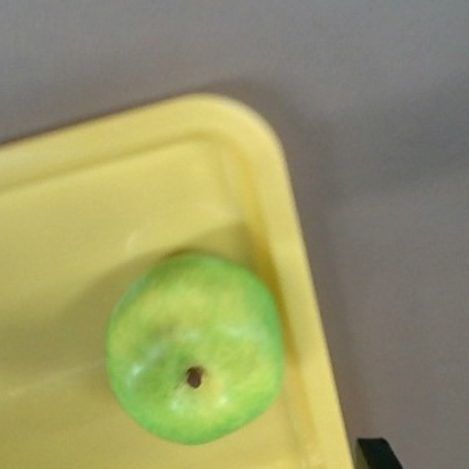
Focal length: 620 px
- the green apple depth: 25.1 centimetres
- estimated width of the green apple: 7.5 centimetres
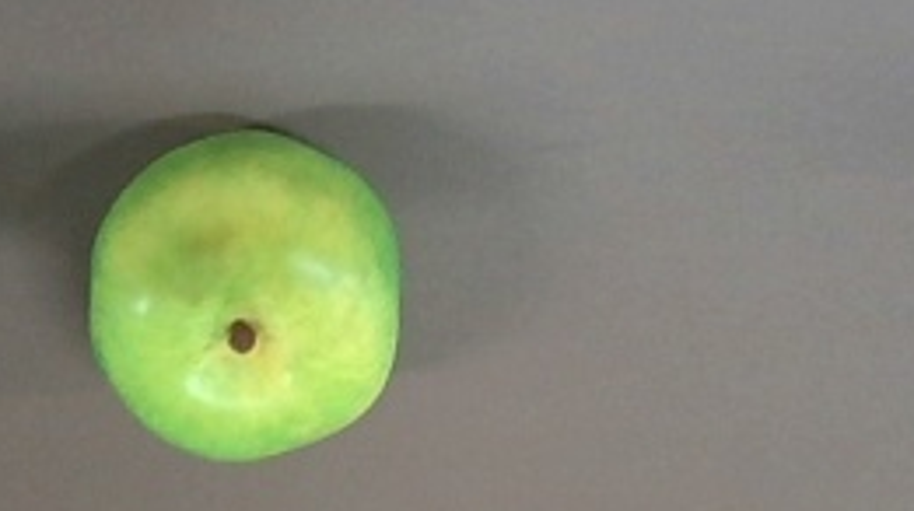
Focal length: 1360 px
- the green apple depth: 32.2 centimetres
